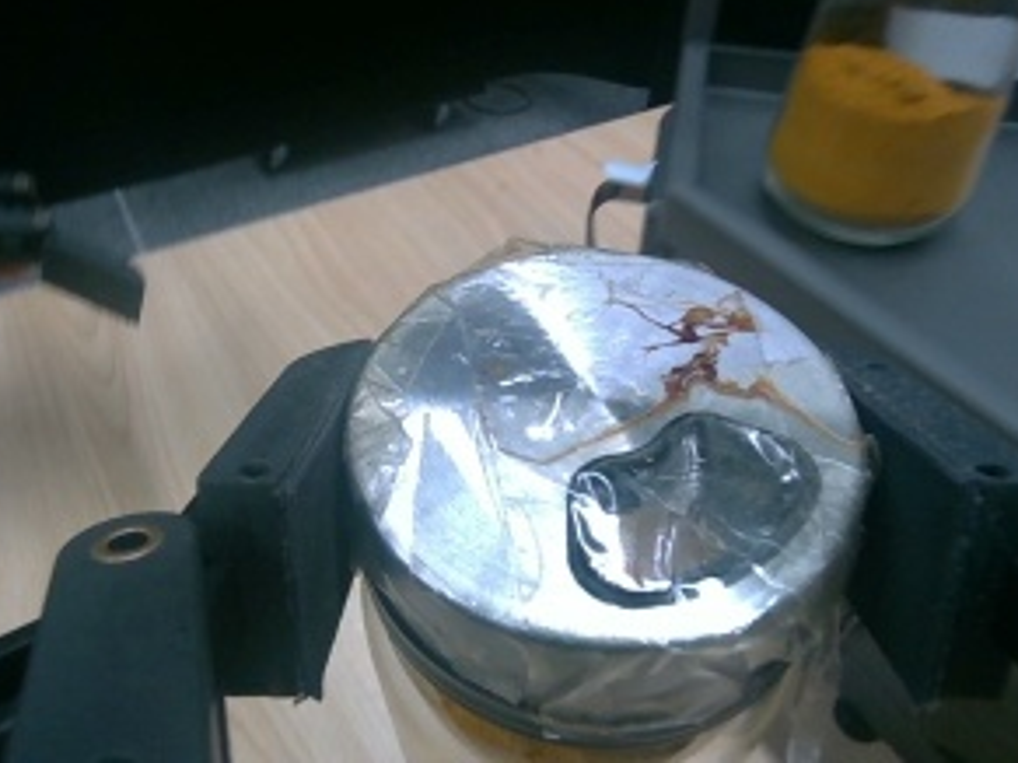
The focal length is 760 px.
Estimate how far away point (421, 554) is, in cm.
6.9
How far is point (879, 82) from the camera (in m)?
0.21
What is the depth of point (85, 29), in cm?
116.1
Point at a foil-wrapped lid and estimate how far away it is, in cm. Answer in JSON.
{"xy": [610, 449], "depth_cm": 7.7}
